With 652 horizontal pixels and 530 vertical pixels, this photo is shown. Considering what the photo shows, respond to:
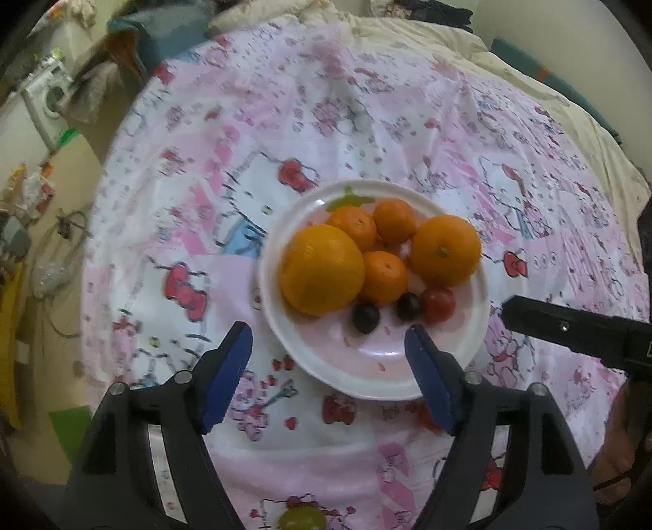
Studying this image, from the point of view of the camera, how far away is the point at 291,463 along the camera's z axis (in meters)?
0.132

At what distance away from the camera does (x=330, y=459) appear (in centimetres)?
13.8

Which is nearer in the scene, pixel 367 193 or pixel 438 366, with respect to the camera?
pixel 438 366

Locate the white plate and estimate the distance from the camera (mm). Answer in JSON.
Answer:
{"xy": [481, 285], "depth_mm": 198}

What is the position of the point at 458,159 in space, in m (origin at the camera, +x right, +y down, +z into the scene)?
(0.182, -0.142, 0.295)

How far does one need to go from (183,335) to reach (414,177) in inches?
10.96

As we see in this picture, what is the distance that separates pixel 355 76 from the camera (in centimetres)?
38.2

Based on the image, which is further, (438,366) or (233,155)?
(233,155)

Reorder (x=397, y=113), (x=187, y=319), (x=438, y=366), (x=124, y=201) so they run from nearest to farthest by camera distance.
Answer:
(x=438, y=366)
(x=187, y=319)
(x=124, y=201)
(x=397, y=113)

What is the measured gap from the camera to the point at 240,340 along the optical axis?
99 millimetres

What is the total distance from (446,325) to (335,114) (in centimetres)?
29.2

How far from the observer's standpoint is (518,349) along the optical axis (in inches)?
6.89

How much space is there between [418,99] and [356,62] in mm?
213

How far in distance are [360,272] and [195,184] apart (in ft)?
0.570

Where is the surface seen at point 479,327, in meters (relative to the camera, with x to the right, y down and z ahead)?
(0.126, 0.054, 0.177)

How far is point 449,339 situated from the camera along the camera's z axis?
18.4 centimetres

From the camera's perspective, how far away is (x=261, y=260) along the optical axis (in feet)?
0.593

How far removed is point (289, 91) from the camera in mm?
325
